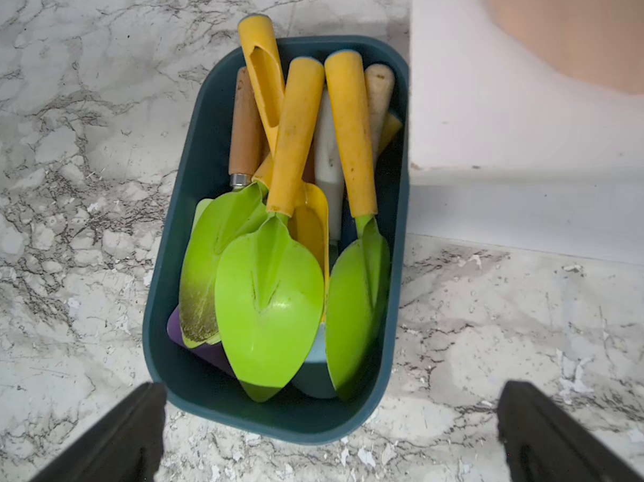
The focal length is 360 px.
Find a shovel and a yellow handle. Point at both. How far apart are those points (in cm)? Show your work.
Shovel: pixel (269, 294), depth ≈ 20.8 cm
Yellow handle: pixel (298, 134), depth ≈ 23.2 cm
Offset across the image ≈ 9.2 cm
Depth offset = 23.2 - 20.8 = 2.4 cm
Total distance = √(offset across the image² + depth offset²) = √(9.2² + 2.4²) = 9.5 cm
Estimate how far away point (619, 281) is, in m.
0.23
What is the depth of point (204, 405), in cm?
21.3
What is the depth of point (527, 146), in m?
0.11
